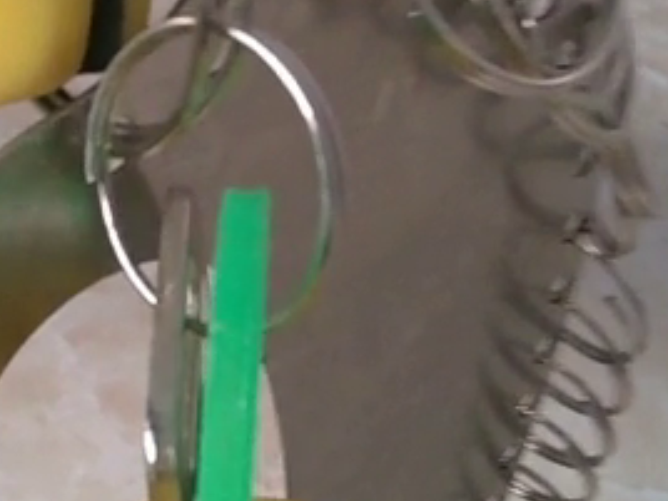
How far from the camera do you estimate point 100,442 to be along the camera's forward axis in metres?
0.372

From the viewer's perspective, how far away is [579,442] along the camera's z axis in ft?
1.151

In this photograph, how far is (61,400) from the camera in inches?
15.29

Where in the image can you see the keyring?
[325,130]

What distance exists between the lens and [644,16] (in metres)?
0.506

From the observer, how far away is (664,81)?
473 mm

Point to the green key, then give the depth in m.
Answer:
(230, 400), 0.061 m

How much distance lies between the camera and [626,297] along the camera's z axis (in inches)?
15.34

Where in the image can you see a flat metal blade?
(178, 400)
